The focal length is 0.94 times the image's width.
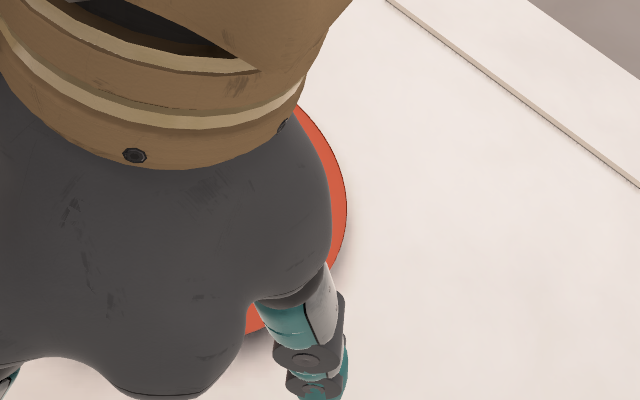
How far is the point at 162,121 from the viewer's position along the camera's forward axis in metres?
0.10

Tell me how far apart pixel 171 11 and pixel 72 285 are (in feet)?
0.19

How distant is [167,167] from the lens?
0.369 ft

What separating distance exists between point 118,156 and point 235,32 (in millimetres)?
38

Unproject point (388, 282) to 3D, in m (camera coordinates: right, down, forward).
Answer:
(0.060, 0.073, 0.534)

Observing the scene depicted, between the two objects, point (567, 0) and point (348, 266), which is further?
point (567, 0)

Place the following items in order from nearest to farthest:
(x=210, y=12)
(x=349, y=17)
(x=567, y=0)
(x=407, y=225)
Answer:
(x=210, y=12) → (x=407, y=225) → (x=349, y=17) → (x=567, y=0)

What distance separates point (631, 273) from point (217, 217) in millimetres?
641

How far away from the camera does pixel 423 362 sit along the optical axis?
498 millimetres

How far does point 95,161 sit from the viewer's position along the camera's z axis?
0.11m

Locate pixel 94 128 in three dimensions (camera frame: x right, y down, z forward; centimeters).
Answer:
(-3.7, -1.2, 10.0)

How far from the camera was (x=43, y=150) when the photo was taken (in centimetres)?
11.1

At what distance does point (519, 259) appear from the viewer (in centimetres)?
60.7

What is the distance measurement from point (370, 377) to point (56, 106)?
1.356 ft

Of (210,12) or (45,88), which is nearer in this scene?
(210,12)

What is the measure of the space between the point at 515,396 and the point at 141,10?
1.646ft

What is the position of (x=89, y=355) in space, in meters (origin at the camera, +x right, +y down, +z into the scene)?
(-0.047, 0.032, 0.124)

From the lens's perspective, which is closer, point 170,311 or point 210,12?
point 210,12

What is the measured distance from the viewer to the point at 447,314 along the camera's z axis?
0.54 metres

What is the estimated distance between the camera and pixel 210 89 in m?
0.09

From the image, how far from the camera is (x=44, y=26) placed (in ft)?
0.29

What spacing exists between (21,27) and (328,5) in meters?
0.05

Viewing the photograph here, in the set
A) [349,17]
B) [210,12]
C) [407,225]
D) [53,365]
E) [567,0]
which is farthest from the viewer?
[567,0]
